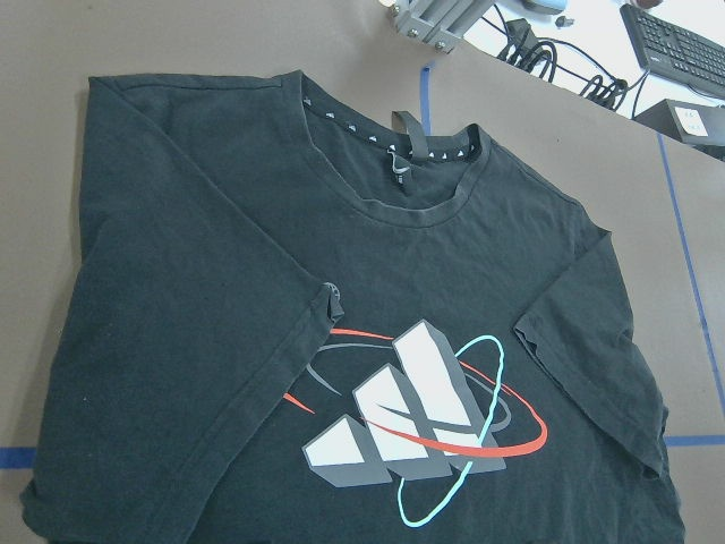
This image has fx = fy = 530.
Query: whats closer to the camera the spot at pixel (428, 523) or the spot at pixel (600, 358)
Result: The spot at pixel (428, 523).
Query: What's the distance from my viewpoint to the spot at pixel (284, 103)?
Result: Around 400 mm.
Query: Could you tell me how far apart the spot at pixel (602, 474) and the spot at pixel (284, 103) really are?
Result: Around 409 mm.
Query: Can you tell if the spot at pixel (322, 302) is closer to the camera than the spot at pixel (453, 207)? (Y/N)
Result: Y.
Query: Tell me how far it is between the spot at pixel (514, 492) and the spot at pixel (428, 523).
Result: Around 84 mm.
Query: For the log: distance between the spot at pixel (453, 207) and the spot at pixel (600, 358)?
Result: Around 189 mm.
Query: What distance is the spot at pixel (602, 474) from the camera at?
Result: Around 459 mm.
